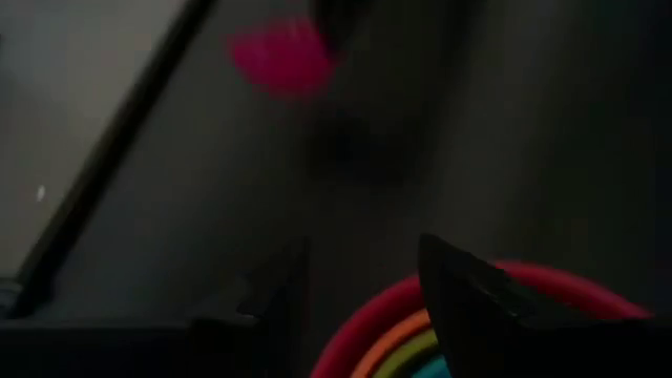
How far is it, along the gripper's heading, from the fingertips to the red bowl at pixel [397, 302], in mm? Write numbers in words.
one hundred six millimetres
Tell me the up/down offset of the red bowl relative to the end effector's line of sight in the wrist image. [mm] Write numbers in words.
down: one hundred three millimetres
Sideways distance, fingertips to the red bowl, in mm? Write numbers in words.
right: thirty-two millimetres
